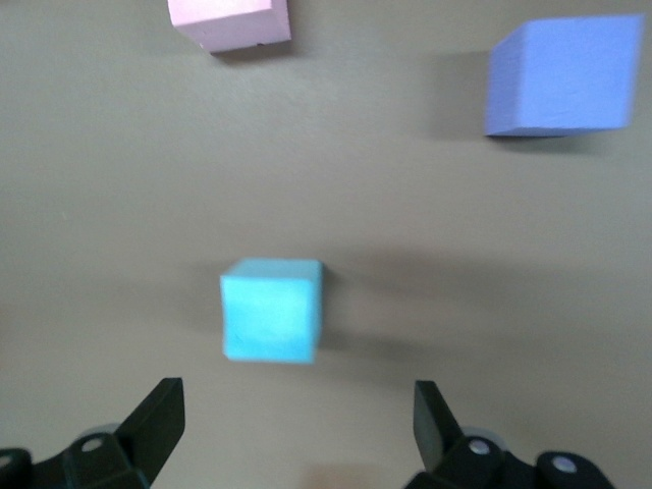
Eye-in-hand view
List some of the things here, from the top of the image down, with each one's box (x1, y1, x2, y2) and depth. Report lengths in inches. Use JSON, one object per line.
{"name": "pink cube", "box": [168, 0, 291, 53], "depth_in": 9.9}
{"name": "blue cube", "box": [485, 14, 644, 137], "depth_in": 8.9}
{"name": "light blue cube", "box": [221, 258, 322, 363], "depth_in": 10.7}

